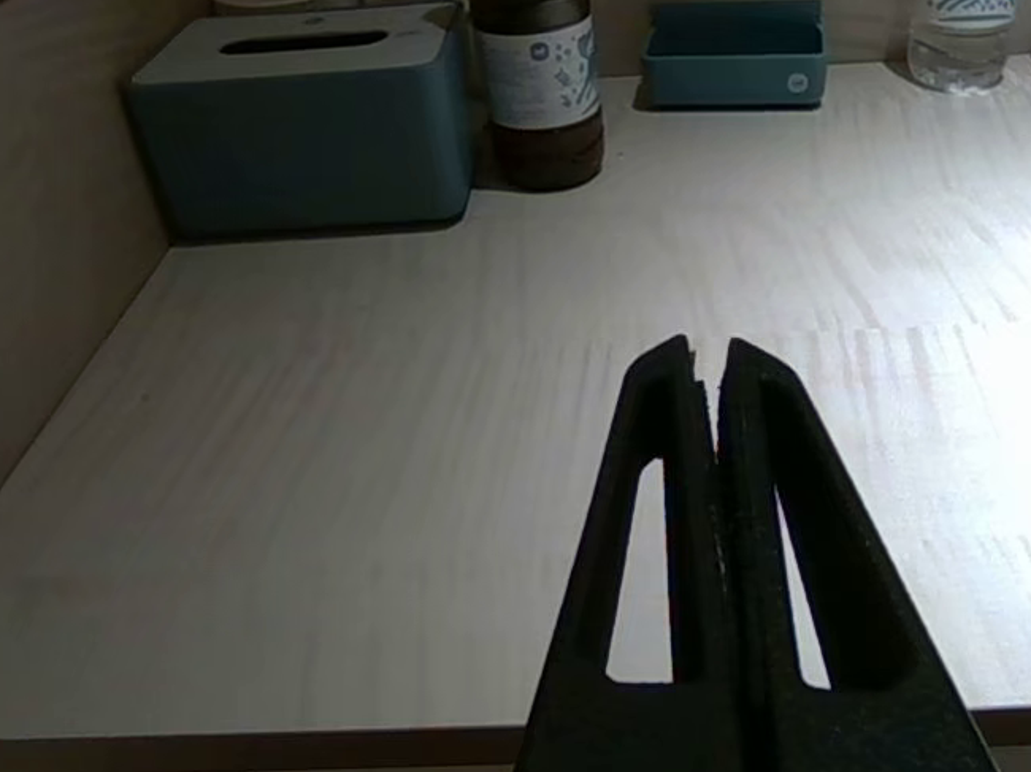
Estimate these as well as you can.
The white tag @ (538, 65) has a width of 6 centimetres.
From the viewpoint of this photo, the tissue box @ (298, 105) is 51 centimetres away.
The white tag @ (538, 65) has a depth from the camera of 54 centimetres.
